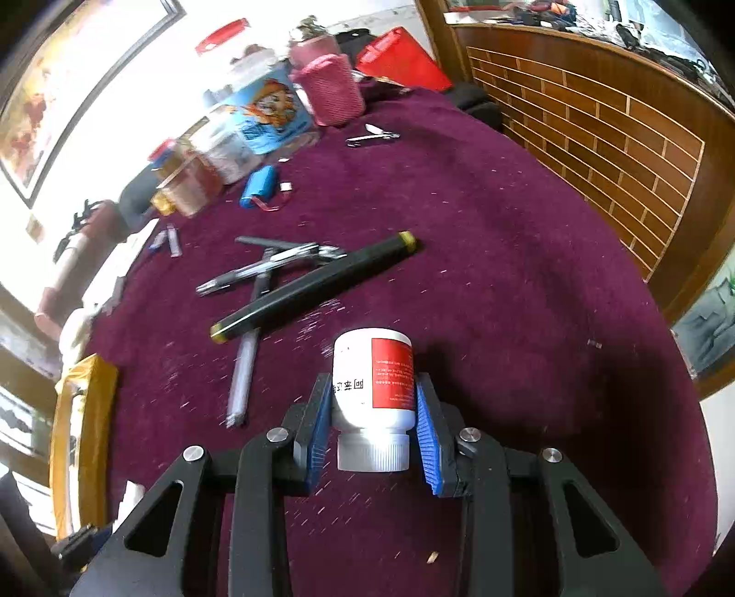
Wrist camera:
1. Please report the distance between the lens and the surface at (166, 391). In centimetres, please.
19.9 cm.
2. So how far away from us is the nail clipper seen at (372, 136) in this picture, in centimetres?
28.1 cm.
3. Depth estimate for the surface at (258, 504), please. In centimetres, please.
4.9 cm.
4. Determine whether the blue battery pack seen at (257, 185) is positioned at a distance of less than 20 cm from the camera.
No.
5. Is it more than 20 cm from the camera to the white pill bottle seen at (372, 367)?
No.
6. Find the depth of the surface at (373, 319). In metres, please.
0.165 m.
